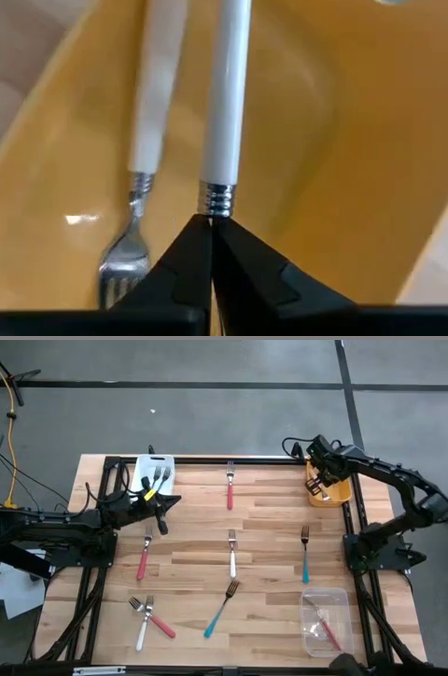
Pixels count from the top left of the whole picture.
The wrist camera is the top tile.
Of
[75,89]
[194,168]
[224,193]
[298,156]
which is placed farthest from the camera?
[298,156]

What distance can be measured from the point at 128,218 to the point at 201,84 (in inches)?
2.82

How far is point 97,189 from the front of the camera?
0.16 m

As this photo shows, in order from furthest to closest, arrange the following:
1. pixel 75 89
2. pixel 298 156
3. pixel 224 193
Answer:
pixel 298 156 → pixel 75 89 → pixel 224 193

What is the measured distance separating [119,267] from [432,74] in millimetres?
156

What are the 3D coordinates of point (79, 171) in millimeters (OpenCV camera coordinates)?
(-63, 2, 158)

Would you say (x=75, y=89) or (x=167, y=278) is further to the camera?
(x=75, y=89)

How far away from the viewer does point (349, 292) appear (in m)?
0.15

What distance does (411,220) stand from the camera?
0.504ft

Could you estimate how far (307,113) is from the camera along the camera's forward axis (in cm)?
20.3

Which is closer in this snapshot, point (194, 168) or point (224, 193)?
point (224, 193)

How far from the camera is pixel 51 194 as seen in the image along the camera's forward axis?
0.15 meters

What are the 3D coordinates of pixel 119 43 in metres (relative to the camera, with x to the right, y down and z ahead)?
(-0.046, -0.054, 0.158)

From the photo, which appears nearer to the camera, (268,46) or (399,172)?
(399,172)

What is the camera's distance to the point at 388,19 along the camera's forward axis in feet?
0.50

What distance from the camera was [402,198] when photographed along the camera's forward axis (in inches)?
6.31

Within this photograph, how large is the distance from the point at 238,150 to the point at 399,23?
95 millimetres

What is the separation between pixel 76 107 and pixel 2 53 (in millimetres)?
35

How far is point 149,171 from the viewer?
0.555 feet

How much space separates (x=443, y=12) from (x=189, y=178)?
0.12 m

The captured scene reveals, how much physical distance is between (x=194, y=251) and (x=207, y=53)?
12.0 cm

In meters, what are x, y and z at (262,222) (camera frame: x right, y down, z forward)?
(0.019, 0.028, 0.199)

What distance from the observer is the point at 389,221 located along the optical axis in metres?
0.16
